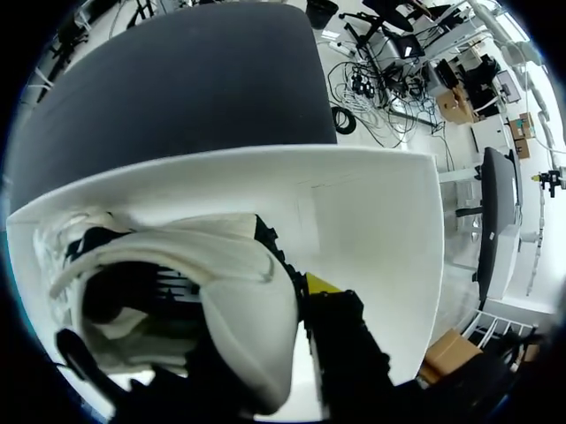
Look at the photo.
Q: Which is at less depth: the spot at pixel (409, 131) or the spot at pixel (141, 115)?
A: the spot at pixel (141, 115)
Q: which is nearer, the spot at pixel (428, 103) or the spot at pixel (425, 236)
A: the spot at pixel (425, 236)
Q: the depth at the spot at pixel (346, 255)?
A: ~14.3 centimetres
